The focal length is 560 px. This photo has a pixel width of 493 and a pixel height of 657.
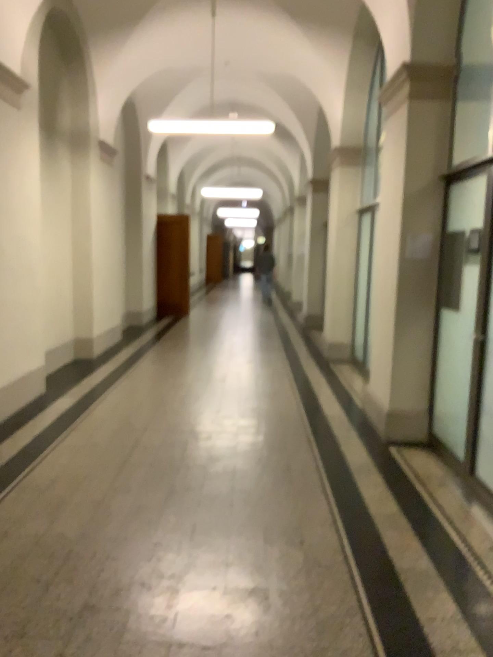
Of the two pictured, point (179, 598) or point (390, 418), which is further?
point (390, 418)

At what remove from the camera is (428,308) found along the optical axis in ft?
15.0

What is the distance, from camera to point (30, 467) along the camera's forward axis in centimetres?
388

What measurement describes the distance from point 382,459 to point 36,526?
8.13 ft

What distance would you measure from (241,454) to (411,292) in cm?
190

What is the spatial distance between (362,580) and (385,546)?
1.20 feet

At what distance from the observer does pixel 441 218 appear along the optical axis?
464 centimetres

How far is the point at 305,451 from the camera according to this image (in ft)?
14.1

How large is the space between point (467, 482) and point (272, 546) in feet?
5.27

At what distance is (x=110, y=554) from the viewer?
9.23 feet

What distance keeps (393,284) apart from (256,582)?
9.51ft

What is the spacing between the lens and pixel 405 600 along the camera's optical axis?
98.3 inches

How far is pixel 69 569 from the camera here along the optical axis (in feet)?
8.78

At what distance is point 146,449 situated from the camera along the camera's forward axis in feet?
14.0

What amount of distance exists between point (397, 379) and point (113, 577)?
290 cm

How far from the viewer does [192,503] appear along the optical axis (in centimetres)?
339

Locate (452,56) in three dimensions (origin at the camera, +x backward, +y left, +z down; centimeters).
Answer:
(-436, -160, -211)

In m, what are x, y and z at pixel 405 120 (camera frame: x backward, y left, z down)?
(-4.47, -1.27, -1.65)

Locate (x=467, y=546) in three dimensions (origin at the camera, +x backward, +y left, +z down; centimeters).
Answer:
(-298, -118, 118)
